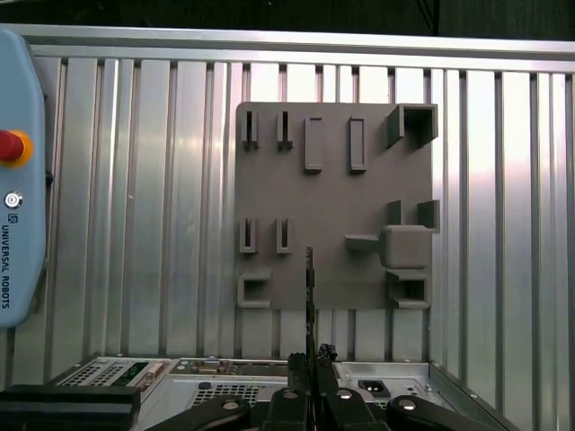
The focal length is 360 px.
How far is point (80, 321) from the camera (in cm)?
36.8
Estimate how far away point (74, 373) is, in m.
0.309
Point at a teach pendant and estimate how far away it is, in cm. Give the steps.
Position in the image: (18, 189)
Opposite edges: (23, 39), (23, 321)
Size in pixels = 321 - 39 = 282 px
True size ≈ 27.7 cm
Distance from the camera = focal length · true size / size in pixels = 360 · 27.7 / 282 = 35.4 cm
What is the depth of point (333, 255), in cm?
37.0
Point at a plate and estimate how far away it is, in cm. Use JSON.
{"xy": [332, 193], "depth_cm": 37.2}
